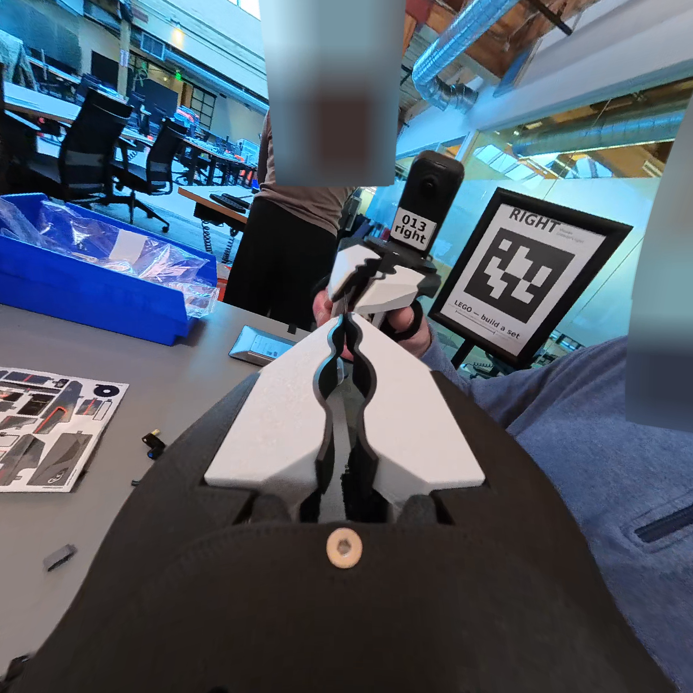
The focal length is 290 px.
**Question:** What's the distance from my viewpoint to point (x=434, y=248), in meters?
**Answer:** 4.091 m

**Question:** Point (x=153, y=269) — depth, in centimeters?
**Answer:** 49.7 cm

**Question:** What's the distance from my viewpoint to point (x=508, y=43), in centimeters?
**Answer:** 322.0 cm

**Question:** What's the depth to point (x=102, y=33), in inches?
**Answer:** 192.1 in

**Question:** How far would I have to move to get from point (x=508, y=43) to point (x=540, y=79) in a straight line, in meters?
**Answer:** 1.014 m

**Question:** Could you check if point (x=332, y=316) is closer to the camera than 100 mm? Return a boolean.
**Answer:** False

